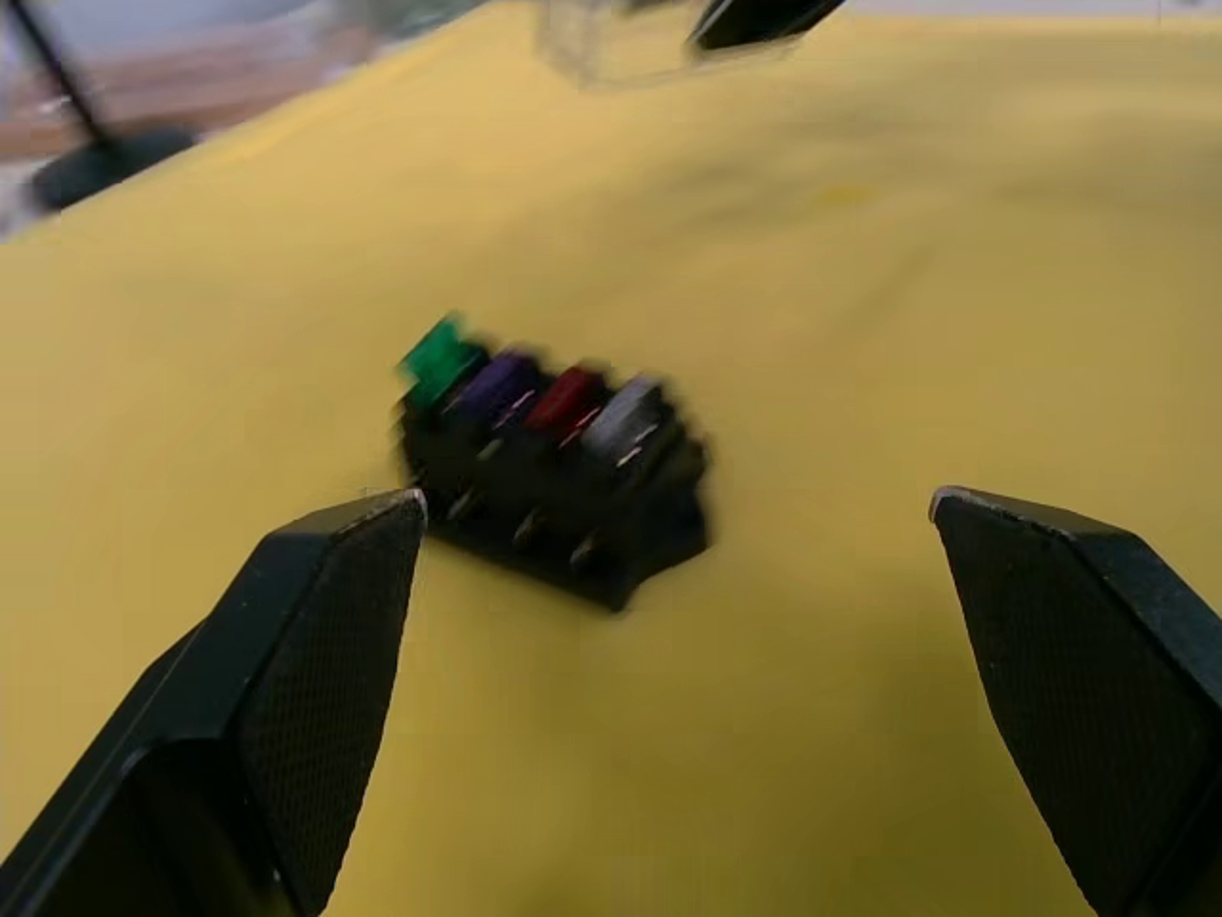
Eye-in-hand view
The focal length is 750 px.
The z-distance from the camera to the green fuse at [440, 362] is 18 cm.
